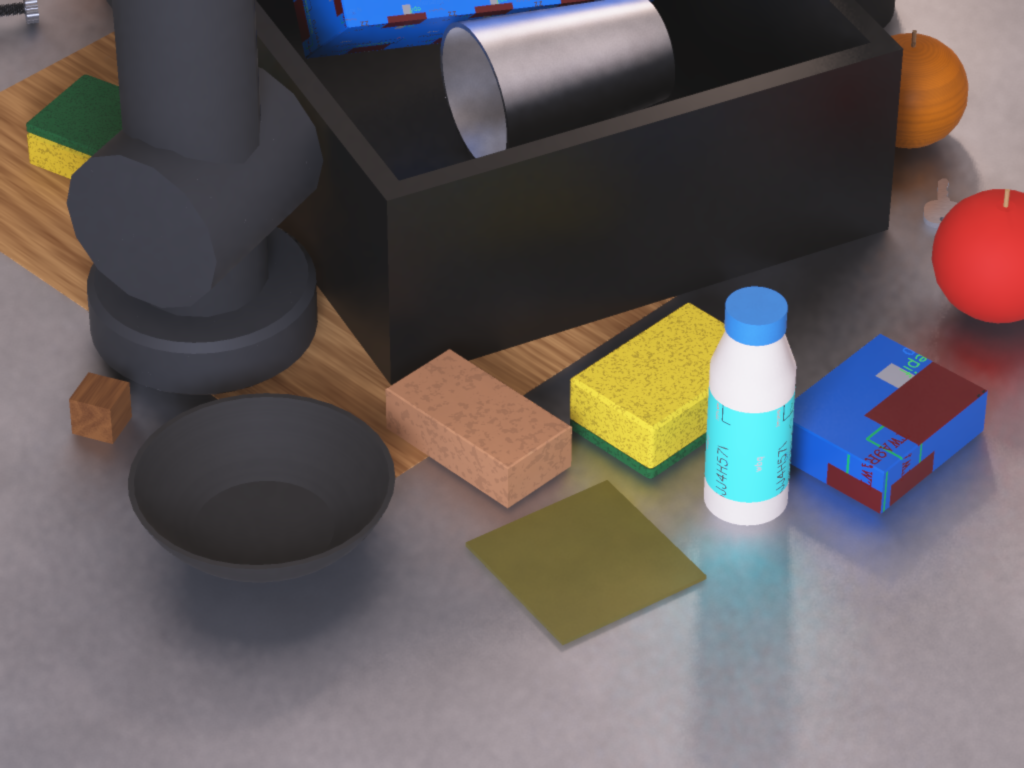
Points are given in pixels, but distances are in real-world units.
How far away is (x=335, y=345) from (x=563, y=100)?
0.639 feet

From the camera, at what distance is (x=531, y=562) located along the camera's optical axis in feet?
6.350

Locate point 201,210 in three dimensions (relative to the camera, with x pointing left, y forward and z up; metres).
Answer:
(0.154, 1.956, 0.086)

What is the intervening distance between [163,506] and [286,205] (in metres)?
0.178

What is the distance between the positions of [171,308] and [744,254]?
31.1 cm

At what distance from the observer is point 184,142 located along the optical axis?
1.958 metres

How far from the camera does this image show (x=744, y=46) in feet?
7.271

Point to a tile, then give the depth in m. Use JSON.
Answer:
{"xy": [585, 562], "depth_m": 1.936}

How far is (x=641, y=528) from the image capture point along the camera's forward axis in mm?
1955

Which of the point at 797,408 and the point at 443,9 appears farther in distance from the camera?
the point at 443,9

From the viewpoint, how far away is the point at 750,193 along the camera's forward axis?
6.826 ft

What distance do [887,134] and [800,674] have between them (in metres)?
0.357

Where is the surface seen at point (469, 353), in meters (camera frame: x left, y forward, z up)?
(0.022, 2.055, 0.016)

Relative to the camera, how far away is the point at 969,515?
6.454 feet

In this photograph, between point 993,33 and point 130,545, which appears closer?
point 130,545

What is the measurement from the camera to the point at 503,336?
2059mm

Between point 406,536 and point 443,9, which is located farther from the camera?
point 443,9

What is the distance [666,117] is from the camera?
202.1 centimetres

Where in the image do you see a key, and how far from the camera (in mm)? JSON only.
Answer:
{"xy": [938, 205], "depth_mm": 2159}
